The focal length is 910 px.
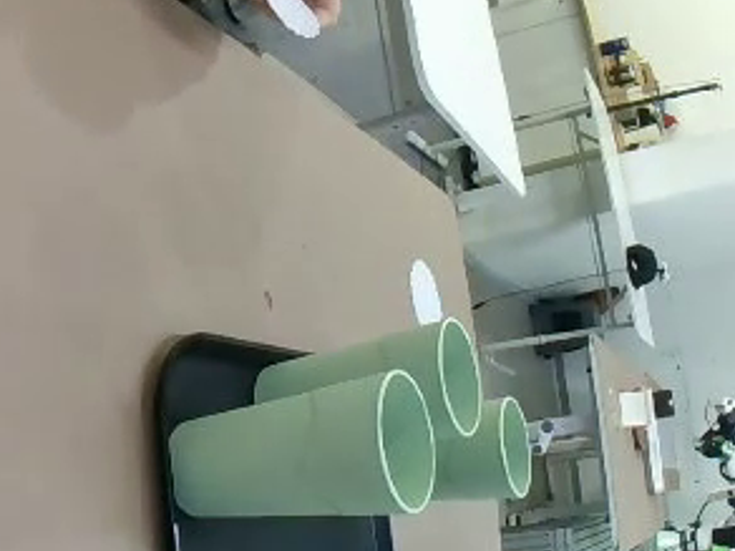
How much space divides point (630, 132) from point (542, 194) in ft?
2.705

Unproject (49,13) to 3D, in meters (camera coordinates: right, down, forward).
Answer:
(-0.201, -0.173, 0.548)

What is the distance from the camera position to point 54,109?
1.763ft

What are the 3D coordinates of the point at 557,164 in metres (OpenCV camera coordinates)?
(0.921, -0.546, 4.353)

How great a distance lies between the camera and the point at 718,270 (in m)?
5.311

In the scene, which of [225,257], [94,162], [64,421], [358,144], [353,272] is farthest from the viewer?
[358,144]

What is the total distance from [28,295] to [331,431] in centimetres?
18.9

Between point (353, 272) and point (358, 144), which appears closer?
point (353, 272)

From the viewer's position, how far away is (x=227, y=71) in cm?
75.2

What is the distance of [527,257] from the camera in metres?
4.527

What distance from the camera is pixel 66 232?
52.9cm

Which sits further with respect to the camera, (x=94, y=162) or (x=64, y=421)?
(x=94, y=162)

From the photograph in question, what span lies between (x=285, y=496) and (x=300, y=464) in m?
0.029

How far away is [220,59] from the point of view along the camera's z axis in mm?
744

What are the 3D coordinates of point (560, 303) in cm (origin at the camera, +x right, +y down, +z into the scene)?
(105.1, 13.8, 490.2)

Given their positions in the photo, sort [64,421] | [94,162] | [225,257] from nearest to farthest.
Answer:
[64,421], [94,162], [225,257]

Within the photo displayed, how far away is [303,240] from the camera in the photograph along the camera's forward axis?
82.1 centimetres

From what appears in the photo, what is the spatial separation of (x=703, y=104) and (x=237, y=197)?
15.061ft

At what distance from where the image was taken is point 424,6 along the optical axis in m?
1.458

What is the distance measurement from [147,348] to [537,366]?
13.677 feet

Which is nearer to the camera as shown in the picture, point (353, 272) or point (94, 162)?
point (94, 162)

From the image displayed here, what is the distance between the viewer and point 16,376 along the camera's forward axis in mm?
469

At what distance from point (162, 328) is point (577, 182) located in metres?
3.887
